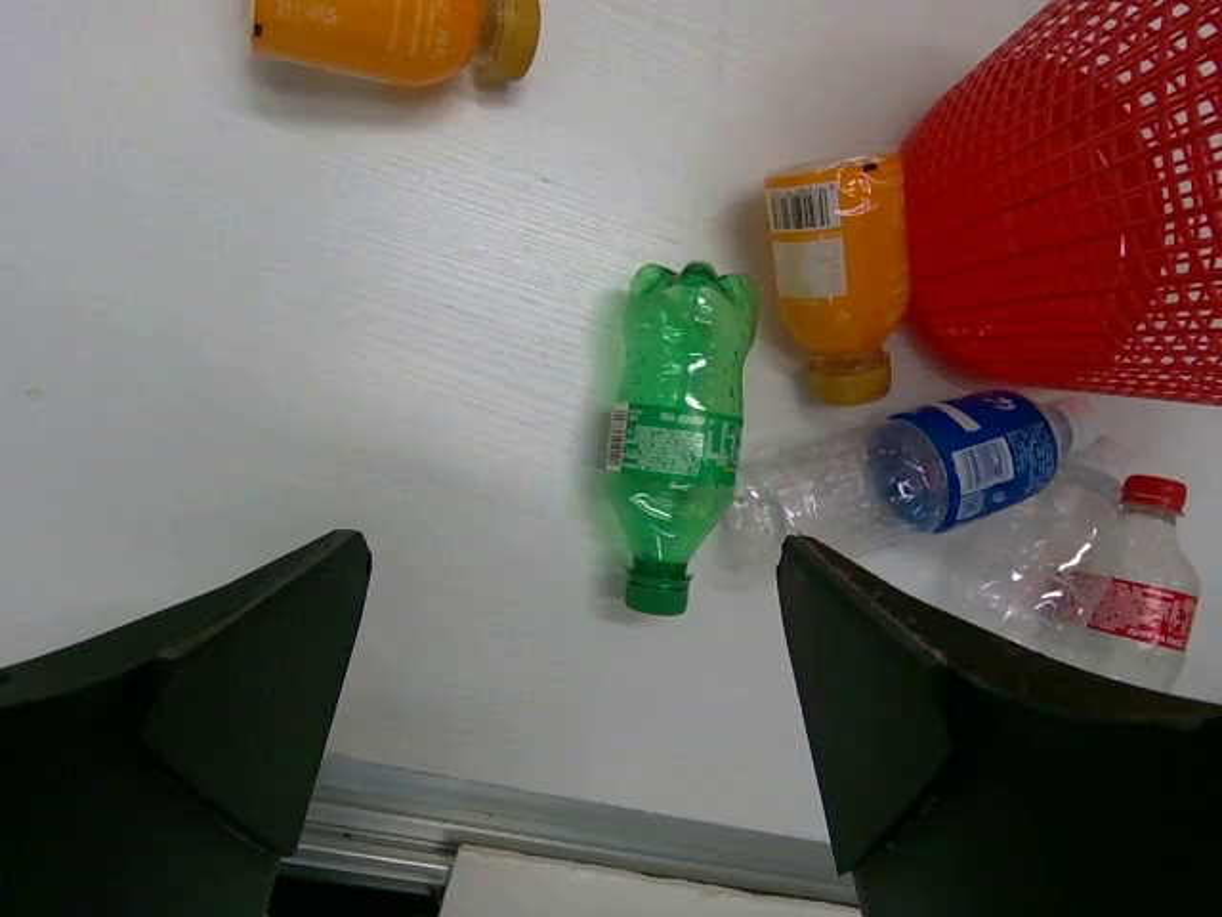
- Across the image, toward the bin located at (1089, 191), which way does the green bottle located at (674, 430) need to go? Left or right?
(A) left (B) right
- B
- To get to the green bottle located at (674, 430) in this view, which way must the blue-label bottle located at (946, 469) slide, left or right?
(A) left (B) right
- A
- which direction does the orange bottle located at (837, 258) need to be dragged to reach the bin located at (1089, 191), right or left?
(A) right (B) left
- A
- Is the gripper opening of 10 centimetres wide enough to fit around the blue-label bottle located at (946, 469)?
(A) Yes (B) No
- A
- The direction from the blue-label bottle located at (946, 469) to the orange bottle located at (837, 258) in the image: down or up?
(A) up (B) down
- A
